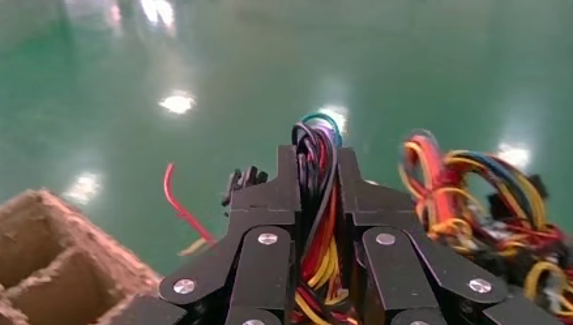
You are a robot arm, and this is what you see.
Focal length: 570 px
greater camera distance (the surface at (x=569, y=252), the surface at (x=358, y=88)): The surface at (x=358, y=88).
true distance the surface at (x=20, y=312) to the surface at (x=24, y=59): 328 cm.
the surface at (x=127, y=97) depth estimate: 297 cm.
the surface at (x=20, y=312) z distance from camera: 51 cm.
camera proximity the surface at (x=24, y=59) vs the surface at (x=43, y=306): The surface at (x=43, y=306).
